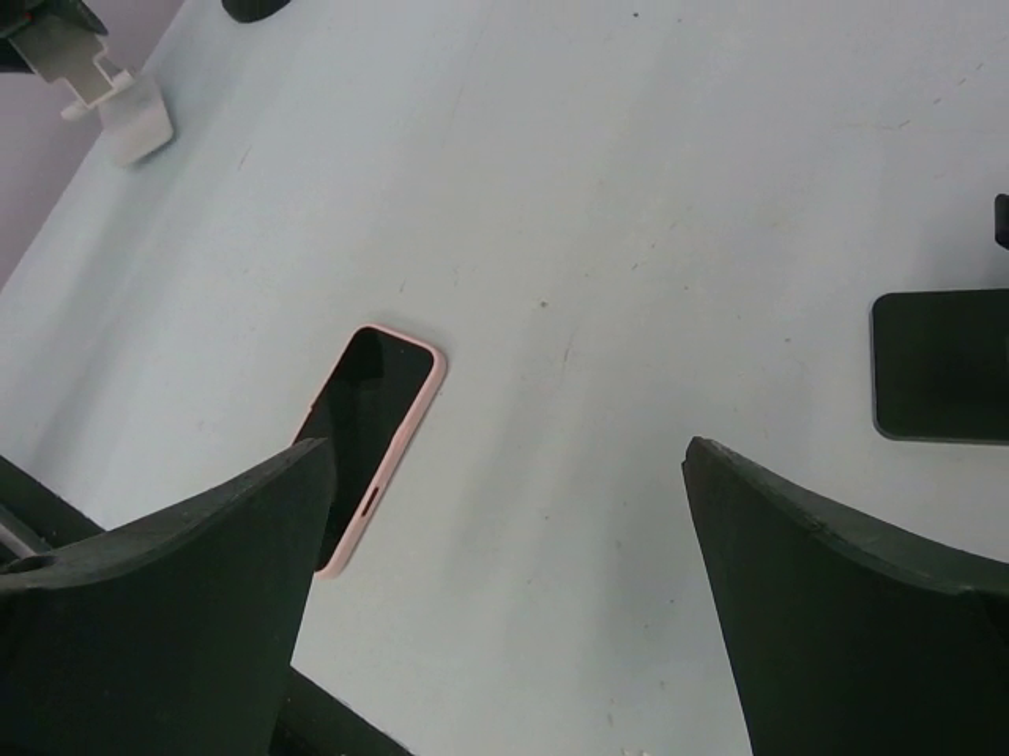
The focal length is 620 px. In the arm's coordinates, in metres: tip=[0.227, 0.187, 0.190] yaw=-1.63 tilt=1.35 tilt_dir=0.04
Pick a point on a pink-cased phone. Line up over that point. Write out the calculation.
Pink-cased phone: pixel (401, 440)
Where the gripper would land: (653, 559)
Gap right in the picture ~ -0.137 m
Gap up in the picture ~ 0.074 m
Picture right, in the arm's axes = (cos(yaw), sin(yaw)) = (cos(-1.63), sin(-1.63)) = (-0.059, -0.998)
Picture up, in the arm's axes = (-sin(yaw), cos(yaw)) = (0.998, -0.059)
Move = gap right * picture right + gap up * picture up = -0.137 * (-0.059, -0.998) + 0.074 * (0.998, -0.059) = (0.082, 0.132) m
Goal = tip + move = (0.227, 0.187) + (0.082, 0.132) = (0.309, 0.319) m
Length of the move = sqrt(0.082**2 + 0.132**2) = 0.155 m
Lined up to begin with (within 0.02 m)? 0.155 >= 0.02, so no
